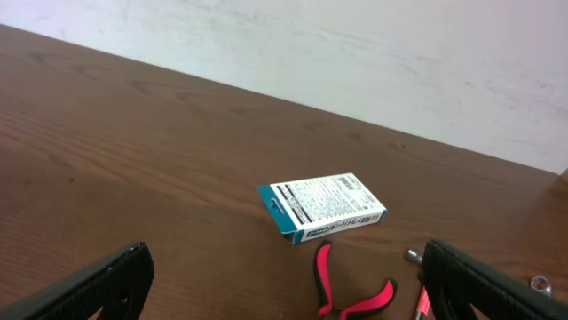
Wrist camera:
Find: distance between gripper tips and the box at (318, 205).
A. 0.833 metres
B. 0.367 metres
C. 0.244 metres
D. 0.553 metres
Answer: C
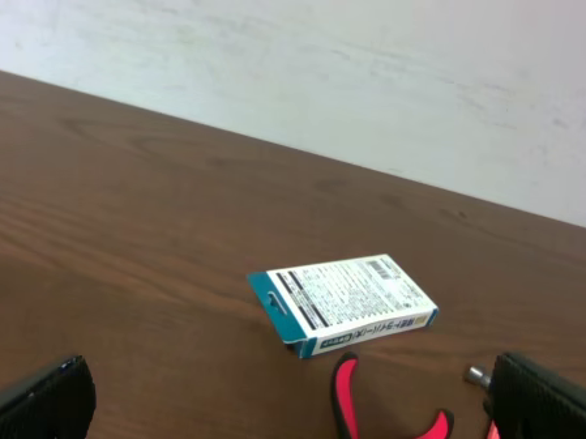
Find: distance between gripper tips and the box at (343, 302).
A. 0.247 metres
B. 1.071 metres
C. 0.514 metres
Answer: A
